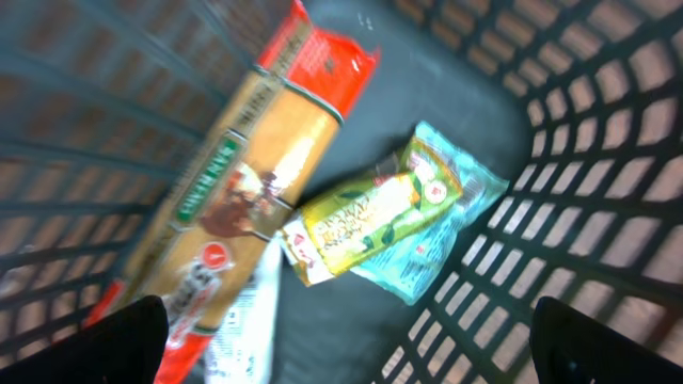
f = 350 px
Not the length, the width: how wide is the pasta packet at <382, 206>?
55mm

